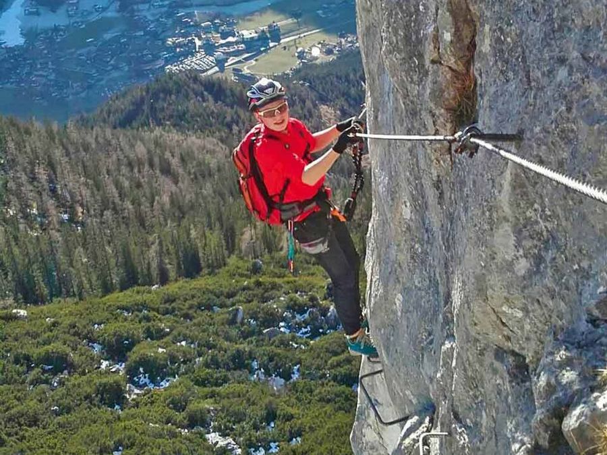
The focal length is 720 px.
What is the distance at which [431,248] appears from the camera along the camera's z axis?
6898 millimetres

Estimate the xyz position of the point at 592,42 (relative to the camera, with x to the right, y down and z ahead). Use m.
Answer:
(1.68, -1.07, 4.18)

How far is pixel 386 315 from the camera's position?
8242mm

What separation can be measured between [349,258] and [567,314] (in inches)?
178

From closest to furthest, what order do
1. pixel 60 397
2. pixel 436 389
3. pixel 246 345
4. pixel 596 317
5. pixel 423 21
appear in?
pixel 596 317
pixel 423 21
pixel 436 389
pixel 60 397
pixel 246 345

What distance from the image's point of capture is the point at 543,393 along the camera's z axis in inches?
173

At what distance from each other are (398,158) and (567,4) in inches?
120

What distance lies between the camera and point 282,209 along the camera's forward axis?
26.0 feet

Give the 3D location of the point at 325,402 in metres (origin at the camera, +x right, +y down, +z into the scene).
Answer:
(1.82, 14.56, 59.78)

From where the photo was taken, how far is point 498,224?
5133 mm

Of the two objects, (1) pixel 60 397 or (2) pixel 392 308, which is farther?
(1) pixel 60 397

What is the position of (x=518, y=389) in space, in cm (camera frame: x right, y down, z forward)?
(152, 115, 509)

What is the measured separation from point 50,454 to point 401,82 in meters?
49.5

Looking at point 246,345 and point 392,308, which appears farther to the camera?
point 246,345

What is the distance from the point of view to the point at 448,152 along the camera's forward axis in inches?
241

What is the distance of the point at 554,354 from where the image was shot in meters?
4.39

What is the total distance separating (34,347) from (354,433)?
59.2 meters

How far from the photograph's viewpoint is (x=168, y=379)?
64812 millimetres

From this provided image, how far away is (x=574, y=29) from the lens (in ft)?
14.1

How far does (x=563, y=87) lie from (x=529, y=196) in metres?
0.80

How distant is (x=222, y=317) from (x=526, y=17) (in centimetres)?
7053

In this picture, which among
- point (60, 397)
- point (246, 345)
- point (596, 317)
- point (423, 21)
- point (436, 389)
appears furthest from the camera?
point (246, 345)

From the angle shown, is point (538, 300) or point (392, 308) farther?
point (392, 308)
